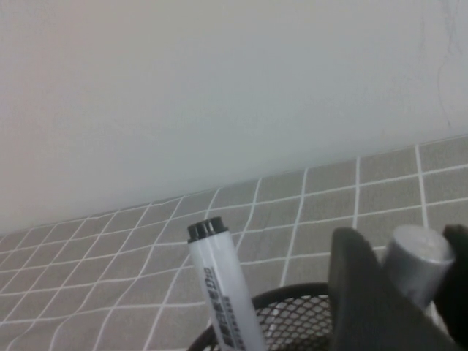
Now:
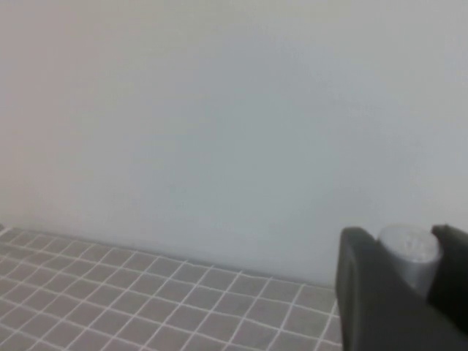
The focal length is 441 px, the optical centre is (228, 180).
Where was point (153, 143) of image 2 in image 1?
out of view
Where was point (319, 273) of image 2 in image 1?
[234, 169]
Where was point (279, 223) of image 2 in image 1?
[168, 123]
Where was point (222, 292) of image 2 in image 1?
[133, 230]
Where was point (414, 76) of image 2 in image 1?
out of view
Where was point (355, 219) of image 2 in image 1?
[244, 80]
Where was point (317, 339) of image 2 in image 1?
[242, 235]
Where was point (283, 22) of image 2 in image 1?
out of view
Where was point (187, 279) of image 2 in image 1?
[93, 233]
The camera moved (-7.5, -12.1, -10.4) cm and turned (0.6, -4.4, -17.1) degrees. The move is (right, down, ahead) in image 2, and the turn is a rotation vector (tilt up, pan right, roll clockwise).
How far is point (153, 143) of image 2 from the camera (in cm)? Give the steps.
Same point in image 1: out of view, so can't triangulate
Depth by eye: about 60.3 cm
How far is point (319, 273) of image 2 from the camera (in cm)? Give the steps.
Same point in image 1: (234, 169)
Lens distortion: small
With the camera's turn undone = (234, 169) rotated by (-0.6, 4.4, 17.1) degrees = (270, 181)
Disparity in y = 181 - 273 = -92 px
Pixels from centre = 181 - 180 = 1 px
Depth = (focal length * move down - pixels from centre * move ahead) / disparity = (441 * (-12.1) - 1 * (-10.4)) / (-92) = (-5336.1 - (-10.4)) / (-92) = -5325.7 / (-92) = 57.9 cm
